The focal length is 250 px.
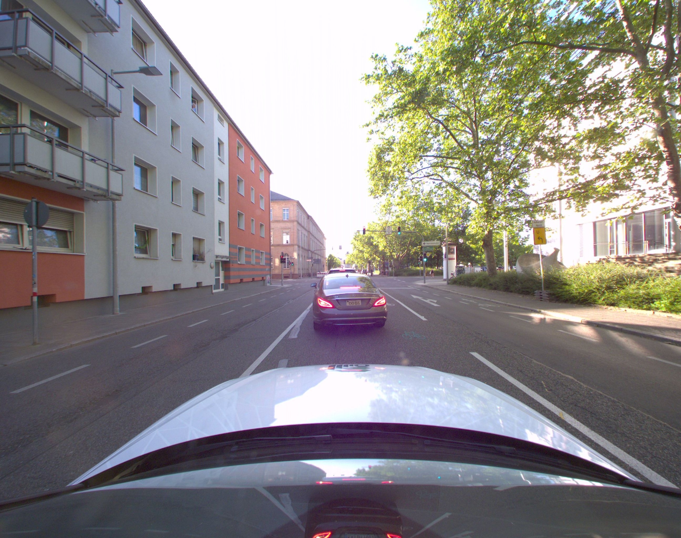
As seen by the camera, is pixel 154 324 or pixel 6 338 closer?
pixel 6 338

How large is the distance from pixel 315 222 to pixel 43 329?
5852 cm

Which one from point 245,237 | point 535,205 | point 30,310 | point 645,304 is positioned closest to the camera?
point 30,310

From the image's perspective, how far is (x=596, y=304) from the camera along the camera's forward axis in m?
9.02

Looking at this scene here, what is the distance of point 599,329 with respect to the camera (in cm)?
637

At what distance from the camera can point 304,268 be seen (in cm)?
5289

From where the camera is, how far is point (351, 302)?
580 centimetres

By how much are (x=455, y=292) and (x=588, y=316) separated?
8805mm

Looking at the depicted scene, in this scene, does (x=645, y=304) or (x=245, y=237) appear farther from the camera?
(x=245, y=237)

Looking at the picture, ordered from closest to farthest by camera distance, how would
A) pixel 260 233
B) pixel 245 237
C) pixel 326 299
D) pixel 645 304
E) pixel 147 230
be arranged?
pixel 326 299
pixel 645 304
pixel 147 230
pixel 245 237
pixel 260 233

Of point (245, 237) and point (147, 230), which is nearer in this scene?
point (147, 230)

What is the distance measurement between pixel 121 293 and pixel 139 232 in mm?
3167

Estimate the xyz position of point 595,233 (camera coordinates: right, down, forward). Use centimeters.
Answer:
(2225, -297, 2269)

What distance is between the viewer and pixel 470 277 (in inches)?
752

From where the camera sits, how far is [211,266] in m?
15.7

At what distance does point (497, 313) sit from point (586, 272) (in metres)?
4.64

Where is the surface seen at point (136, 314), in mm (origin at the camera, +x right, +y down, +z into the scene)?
(-7594, 1675, 9254)

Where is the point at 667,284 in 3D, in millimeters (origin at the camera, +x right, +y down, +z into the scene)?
(9396, 480, 7424)

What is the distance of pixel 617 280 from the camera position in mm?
9191

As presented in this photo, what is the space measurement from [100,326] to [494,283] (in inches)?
709

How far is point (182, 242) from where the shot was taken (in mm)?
13158

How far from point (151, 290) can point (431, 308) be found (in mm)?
11831

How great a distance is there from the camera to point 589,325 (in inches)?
270
